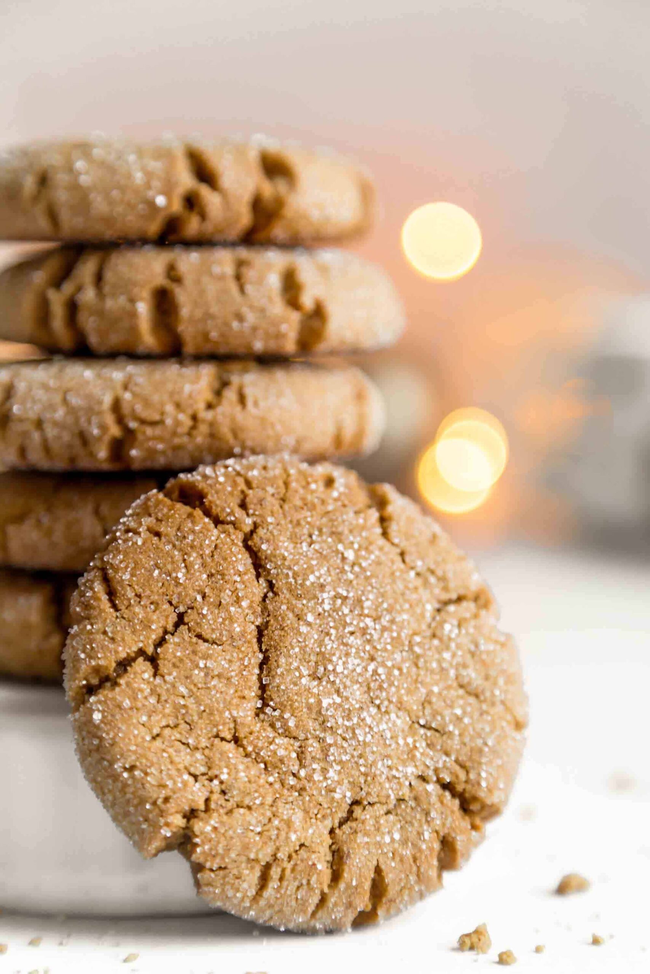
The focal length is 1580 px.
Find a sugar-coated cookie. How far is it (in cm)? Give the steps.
Pixel: (295, 691)
Endpoints: (147, 496), (439, 882)
Size in pixels = √((439 − 147)² + (882 − 496)²) = 484 px
True size ≈ 7.0 cm
Distance = focal length × true size ÷ size in pixels = 1580 × 7.0 ÷ 484 = 22.9 cm
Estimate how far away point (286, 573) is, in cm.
23.0
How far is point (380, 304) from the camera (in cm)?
25.3
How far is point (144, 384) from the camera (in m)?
0.236
